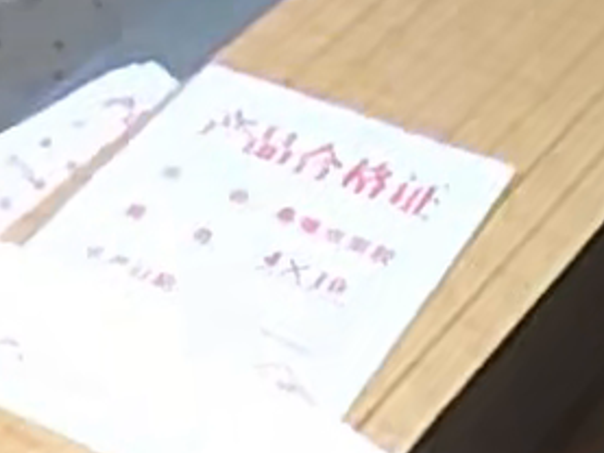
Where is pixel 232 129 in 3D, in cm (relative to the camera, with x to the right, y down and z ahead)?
(-1.5, -2.1, 36.0)

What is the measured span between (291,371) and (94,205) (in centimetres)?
6.1

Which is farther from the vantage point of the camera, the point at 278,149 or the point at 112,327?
the point at 278,149

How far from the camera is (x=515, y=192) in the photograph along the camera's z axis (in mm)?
346

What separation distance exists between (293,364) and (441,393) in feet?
0.094

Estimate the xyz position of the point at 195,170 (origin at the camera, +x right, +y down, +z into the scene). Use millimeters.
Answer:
(-23, -12, 349)

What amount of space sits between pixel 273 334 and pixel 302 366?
1.1cm

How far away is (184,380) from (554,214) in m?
0.087

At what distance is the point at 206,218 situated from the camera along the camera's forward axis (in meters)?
0.337

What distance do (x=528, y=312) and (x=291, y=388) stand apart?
51 millimetres

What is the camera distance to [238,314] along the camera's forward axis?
1.048 feet

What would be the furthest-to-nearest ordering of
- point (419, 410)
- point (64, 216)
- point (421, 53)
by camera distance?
point (421, 53) > point (64, 216) > point (419, 410)

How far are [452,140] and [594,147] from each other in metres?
0.031

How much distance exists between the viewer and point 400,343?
0.312 metres

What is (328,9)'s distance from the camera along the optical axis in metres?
0.394

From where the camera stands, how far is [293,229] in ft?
1.109

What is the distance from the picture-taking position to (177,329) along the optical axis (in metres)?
0.317

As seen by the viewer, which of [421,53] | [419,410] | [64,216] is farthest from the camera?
[421,53]

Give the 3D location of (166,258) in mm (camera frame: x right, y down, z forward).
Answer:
(-27, 6, 331)

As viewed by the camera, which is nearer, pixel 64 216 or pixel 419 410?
pixel 419 410

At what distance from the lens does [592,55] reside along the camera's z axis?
37.7 cm

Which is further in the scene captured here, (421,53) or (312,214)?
(421,53)

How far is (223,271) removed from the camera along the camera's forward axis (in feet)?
1.078
